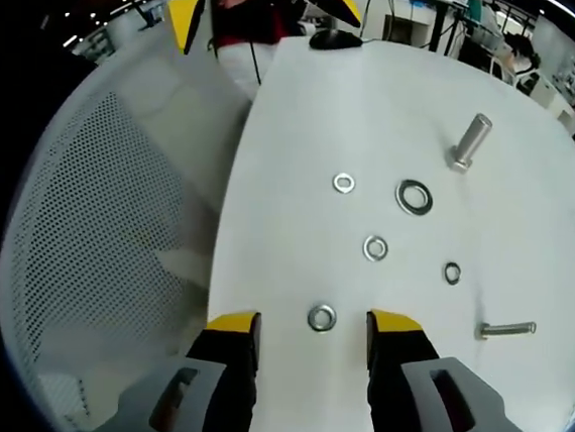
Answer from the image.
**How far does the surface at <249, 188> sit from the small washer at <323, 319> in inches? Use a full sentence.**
From the small washer at <323, 319> to the surface at <249, 188> it is 4.7in.

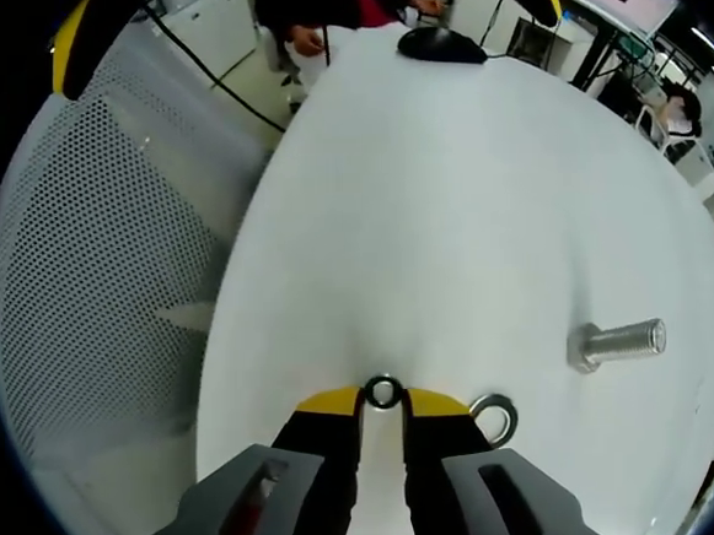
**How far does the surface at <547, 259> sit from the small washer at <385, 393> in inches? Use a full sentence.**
From the small washer at <385, 393> to the surface at <547, 259> it is 5.1in.

